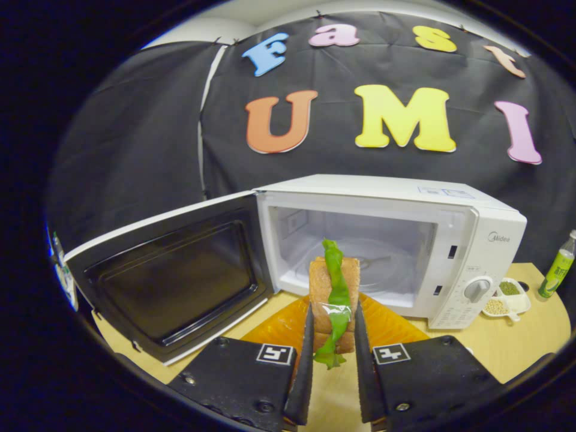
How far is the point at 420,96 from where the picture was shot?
1.361 ft

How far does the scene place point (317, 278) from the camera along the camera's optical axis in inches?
5.16

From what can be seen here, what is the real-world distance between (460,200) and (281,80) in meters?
0.779

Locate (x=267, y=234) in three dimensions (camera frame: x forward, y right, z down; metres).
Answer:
(0.346, -0.037, 0.037)

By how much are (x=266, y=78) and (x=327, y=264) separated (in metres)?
0.841

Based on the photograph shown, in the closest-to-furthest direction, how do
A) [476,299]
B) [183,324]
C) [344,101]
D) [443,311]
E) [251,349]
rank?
[251,349] < [476,299] < [443,311] < [183,324] < [344,101]

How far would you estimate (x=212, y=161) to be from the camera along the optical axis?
2.467 feet

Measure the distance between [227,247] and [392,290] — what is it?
0.309 metres

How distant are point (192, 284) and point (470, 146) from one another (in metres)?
0.811

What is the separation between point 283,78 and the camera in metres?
0.594

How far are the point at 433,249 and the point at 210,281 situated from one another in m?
0.331

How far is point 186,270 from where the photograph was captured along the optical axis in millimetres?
237

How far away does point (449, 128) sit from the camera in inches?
15.65

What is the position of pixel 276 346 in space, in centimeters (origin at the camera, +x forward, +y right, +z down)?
(7.0, -0.9, 6.7)

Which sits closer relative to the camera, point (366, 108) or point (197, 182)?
point (366, 108)

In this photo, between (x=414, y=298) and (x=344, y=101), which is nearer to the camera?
(x=414, y=298)

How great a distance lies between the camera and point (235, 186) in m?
0.768

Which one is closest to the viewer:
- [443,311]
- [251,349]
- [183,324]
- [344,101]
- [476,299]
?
[251,349]

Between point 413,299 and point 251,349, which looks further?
point 413,299

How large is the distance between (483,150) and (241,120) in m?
0.900

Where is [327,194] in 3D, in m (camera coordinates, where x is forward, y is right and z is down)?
(0.269, 0.056, -0.035)

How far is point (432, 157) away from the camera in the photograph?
45.9 cm

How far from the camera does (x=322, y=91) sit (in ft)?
1.887
